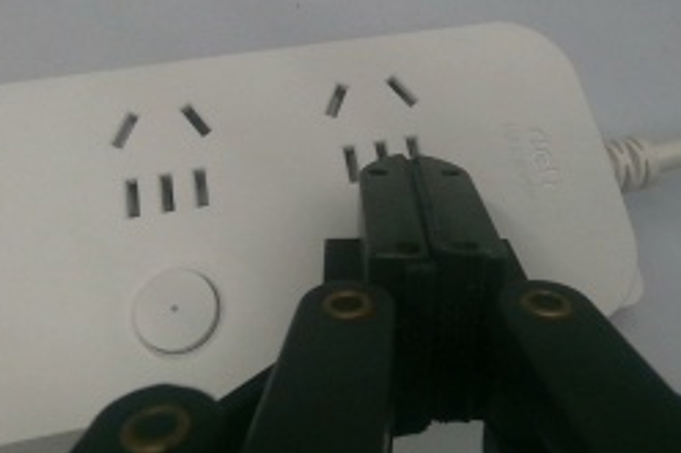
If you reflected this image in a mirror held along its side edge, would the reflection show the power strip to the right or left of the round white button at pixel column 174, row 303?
right
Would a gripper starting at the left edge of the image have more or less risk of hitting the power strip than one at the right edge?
more
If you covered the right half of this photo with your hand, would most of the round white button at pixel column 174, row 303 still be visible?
yes
